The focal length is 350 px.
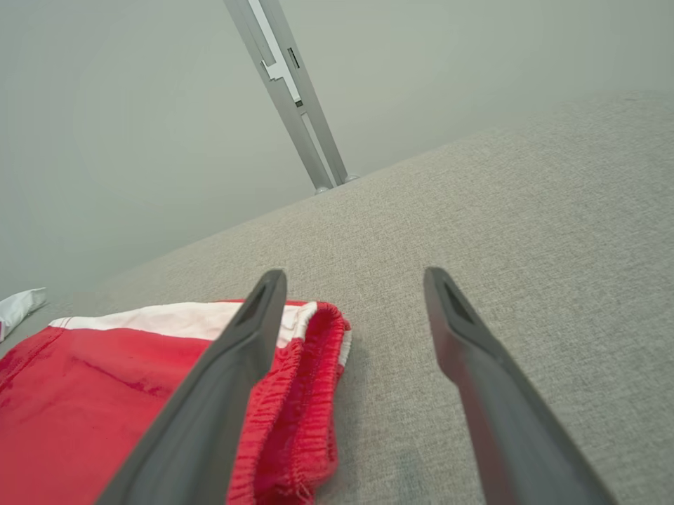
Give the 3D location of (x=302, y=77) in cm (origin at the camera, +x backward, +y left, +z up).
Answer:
(-63.3, 6.2, 32.3)

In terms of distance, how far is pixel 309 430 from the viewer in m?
0.156

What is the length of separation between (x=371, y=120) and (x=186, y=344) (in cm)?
57.8

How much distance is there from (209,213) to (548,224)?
2.264ft

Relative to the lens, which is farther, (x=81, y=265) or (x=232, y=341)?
(x=81, y=265)

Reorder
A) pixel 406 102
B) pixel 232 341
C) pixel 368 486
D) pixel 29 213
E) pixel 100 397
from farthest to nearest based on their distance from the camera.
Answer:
pixel 29 213, pixel 406 102, pixel 100 397, pixel 368 486, pixel 232 341

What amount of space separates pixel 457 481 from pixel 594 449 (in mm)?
56

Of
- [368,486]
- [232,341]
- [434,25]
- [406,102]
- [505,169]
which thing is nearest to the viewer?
[232,341]

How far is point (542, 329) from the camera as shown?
177 mm

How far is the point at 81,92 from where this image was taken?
61.3 cm

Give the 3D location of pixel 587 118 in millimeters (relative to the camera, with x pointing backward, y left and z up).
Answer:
(-332, -248, 134)

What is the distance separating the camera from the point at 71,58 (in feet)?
1.913

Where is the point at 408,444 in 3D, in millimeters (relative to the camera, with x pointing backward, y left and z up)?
(-161, -33, -90)

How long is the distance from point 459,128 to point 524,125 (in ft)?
1.120

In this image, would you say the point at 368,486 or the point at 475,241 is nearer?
the point at 368,486

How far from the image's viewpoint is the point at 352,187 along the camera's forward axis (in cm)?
41.3

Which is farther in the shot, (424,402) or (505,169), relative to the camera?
(505,169)

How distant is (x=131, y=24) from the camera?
563 mm

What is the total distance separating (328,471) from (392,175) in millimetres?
311

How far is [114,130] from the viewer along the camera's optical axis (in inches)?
25.82

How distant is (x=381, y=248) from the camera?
0.275 metres

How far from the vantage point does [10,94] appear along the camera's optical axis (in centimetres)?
60.4

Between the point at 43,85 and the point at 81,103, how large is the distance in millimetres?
65
